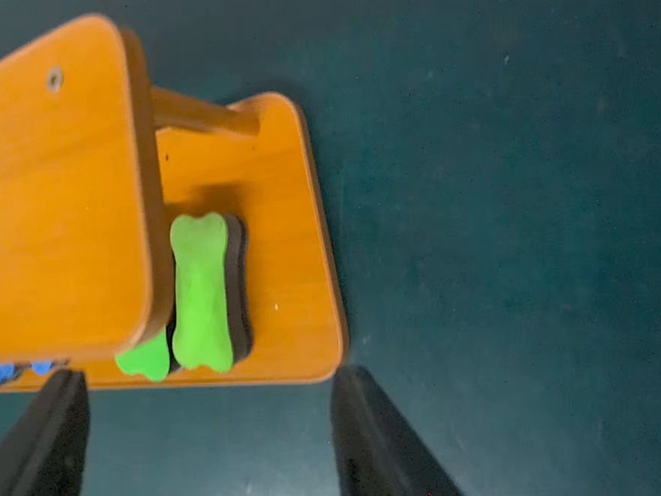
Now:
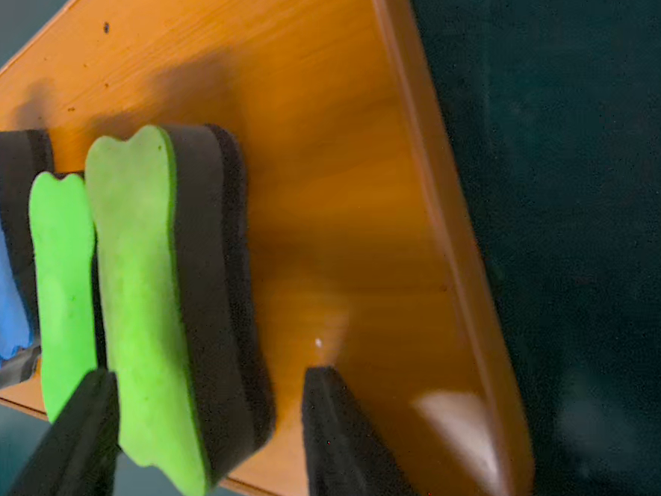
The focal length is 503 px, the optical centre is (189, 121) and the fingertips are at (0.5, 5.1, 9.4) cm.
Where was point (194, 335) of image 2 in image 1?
[229, 305]
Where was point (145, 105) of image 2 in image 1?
[191, 200]
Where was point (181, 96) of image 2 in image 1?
[212, 200]
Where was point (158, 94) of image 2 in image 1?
[198, 196]
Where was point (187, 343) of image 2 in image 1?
[227, 308]
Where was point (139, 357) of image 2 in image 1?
[196, 314]
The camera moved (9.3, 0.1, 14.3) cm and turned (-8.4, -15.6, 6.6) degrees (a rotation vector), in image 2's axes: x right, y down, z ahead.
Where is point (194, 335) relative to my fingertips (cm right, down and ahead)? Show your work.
Match in image 1: (229, 305)
Lens distortion: small
With the camera's turn undone = (229, 305) rotated by (8.4, 15.6, -6.6) degrees = (386, 220)
Shift in x = 386 - 194 = 192 px
Pixels from centre = 386 - 189 = 197 px
Depth = (focal length * move right - pixels from centre * move ahead) / shift = (503 * 9.3 - 197 * 14.3) / 192 = (4677.9 - 2817.1) / 192 = 1860.8 / 192 = 9.7 cm
Right of the camera ≈ 0.1 cm
Down from the camera ≈ 3.8 cm
Offset = (right, down, depth) - fingertips = (0.1, 3.8, 9.7) - (0.5, 5.1, 9.4) = (-0.4, -1.3, 0.3) cm
Would closing now pinch that exact spot? maybe
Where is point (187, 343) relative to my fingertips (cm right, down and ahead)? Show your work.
Match in image 1: (227, 308)
Lens distortion: small
With the camera's turn undone = (227, 308) rotated by (8.4, 15.6, -6.6) degrees = (384, 223)
Shift in x = 384 - 187 = 197 px
Pixels from centre = 384 - 189 = 195 px
Depth = (focal length * move right - pixels from centre * move ahead) / shift = (503 * 9.3 - 195 * 14.3) / 197 = (4677.9 - 2788.5) / 197 = 1889.4 / 197 = 9.6 cm
Right of the camera ≈ 0.0 cm
Down from the camera ≈ 4.0 cm
Offset = (right, down, depth) - fingertips = (0.0, 4.0, 9.6) - (0.5, 5.1, 9.4) = (-0.5, -1.1, 0.2) cm
Would closing now pinch that exact spot? maybe
